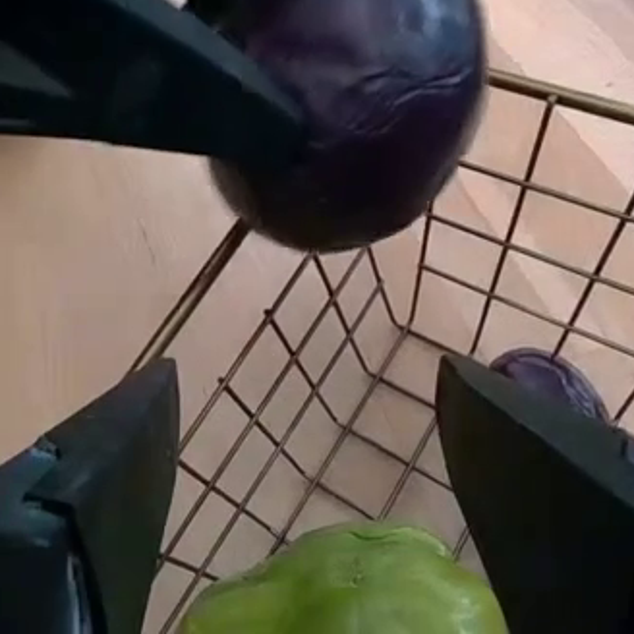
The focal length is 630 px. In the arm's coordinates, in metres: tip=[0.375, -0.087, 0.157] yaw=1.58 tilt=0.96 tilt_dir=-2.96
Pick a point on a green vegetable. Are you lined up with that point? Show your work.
Green vegetable: pixel (348, 586)
Going straight down, the gripper lands at: (353, 522)
Gap right in the image ≈ -0.003 m
Gap up in the image ≈ -0.019 m
Image right, in the arm's axes = (cos(yaw), sin(yaw)) = (cos(1.58), sin(1.58)) = (-0.009, 1.000)
Image up, in the arm's axes = (-sin(yaw), cos(yaw)) = (-1.000, -0.009)
Move = gap right × image right + gap up × image up = -0.003 × (-0.009, 1.000) + (-0.019) × (-1.000, -0.009) = (0.019, -0.003) m
Target = tip + move = (0.375, -0.087) + (0.019, -0.003) = (0.394, -0.090) m
Distance to move = √(0.019² + (-0.003)²) = 0.019 m
Lined up (within 0.02 m)? 0.019 < 0.02, so yes
